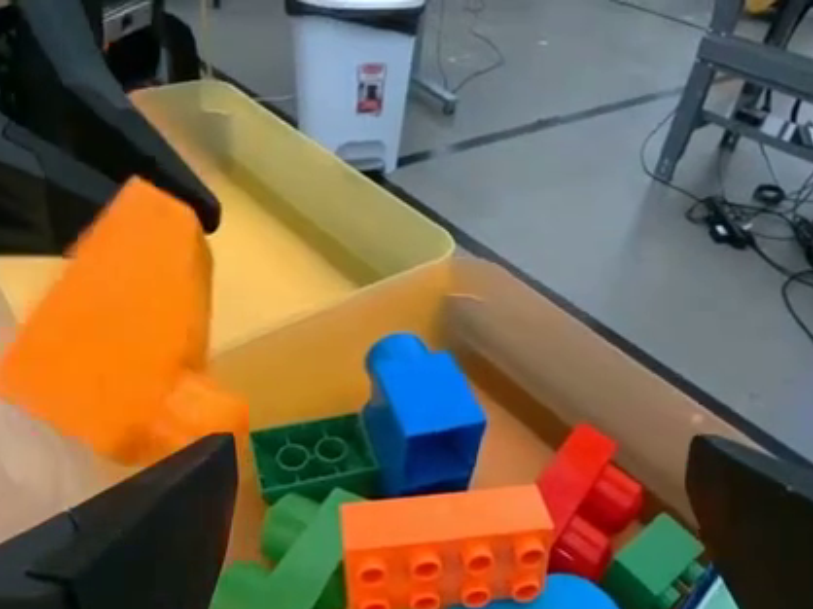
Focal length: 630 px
Query: Which is horizontally closer to the left edge of the image, the green plastic building brick at (273, 604) or the orange brick at (446, 547)?
Result: the green plastic building brick
Query: If the robot pushed the orange brick at (446, 547) sideways toward the green plastic building brick at (273, 604), would it push to the right or left, as seen by the camera?
Result: left
